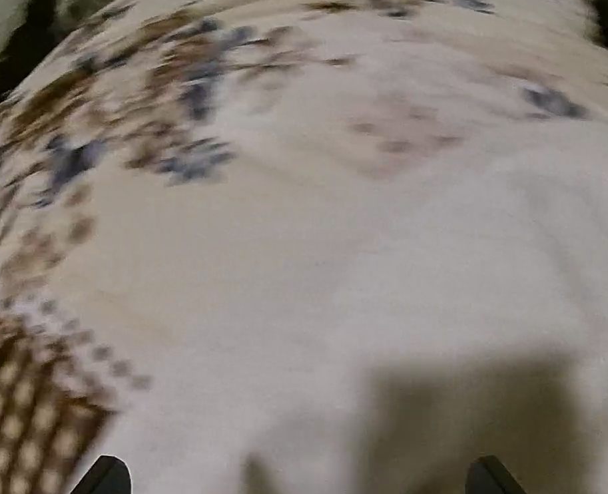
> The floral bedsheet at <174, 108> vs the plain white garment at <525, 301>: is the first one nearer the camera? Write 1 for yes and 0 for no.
0
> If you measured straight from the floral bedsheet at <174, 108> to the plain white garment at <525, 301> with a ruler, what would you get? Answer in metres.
0.314 m
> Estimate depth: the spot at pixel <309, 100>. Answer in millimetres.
306 mm
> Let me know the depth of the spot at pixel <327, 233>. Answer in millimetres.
238 mm
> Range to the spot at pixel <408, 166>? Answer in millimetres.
254 mm
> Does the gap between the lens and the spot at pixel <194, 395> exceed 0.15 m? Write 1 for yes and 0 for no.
1
